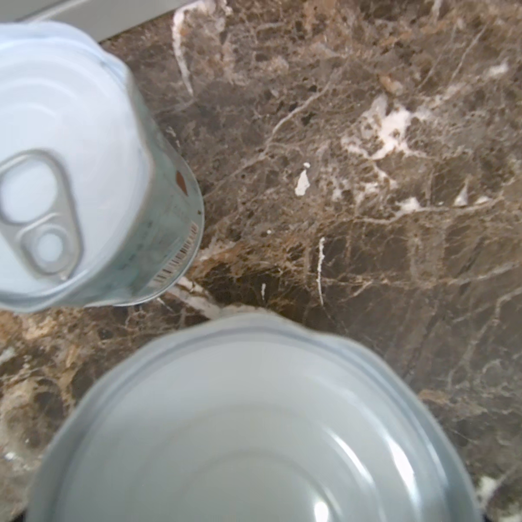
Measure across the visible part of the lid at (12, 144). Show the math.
Real size ≈ 6.9 cm
Opposite edges: (6, 24), (21, 294)
Size in the image = √((21 − 6)² + (294 − 24)²) = 270 px
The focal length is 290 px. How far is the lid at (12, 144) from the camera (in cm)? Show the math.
Depth = focal length × real size / size in the image = 290 × 6.9 / 270 = 7.4 cm
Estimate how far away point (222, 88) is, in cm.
14.1
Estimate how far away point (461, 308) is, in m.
0.12
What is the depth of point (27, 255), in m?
0.07
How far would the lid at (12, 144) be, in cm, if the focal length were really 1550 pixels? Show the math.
Depth = focal length × real size / size in the image = 1550 × 6.9 / 270 = 39.6 cm
